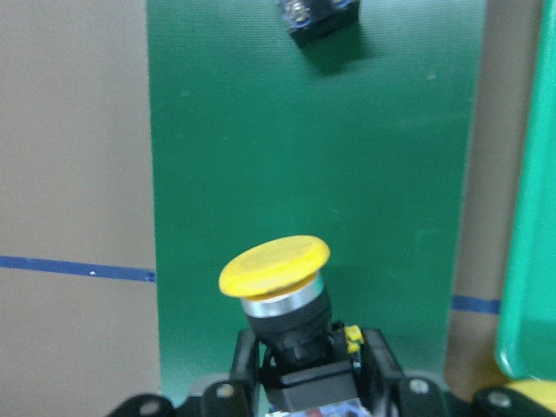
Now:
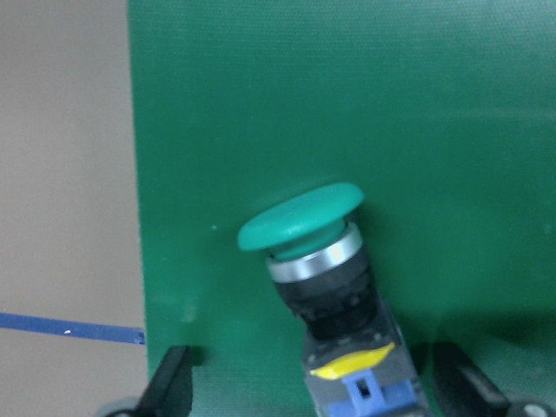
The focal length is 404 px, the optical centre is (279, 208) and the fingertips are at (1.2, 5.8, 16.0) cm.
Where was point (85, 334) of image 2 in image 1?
[107, 274]
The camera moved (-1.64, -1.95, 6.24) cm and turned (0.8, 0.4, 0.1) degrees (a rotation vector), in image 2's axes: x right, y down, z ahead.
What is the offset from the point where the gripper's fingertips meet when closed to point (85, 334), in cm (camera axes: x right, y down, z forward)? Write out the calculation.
In image 1: (107, 274)
Lens distortion: small
Without the rotation = (107, 274) rotated by (-0.8, -0.4, -0.1) degrees = (103, 280)
Parallax in y = 280 - 334 = -54 px
Pixels from centre = 280 - 208 = 72 px
Depth = (focal length * move down - pixels from centre * move ahead) / parallax = (404 * (-1.95) - 72 * 6.24) / (-54) = (-787.8 - 449.28) / (-54) = -1237.08 / (-54) = 22.9 cm
Right of the camera = (x - centre x) * depth / focal length = (85 - 279) * 22.9 / 404 = -11.0 cm
Down from the camera = (y - centre y) * depth / focal length = (334 - 208) * 22.9 / 404 = 7.1 cm
From the fingertips = (right, down, depth) - fingertips = (-11.0, 7.1, 22.9) - (1.2, 5.8, 16.0) = (-12.2, 1.3, 6.9) cm
If I closed now, would that point be between the fingertips? no
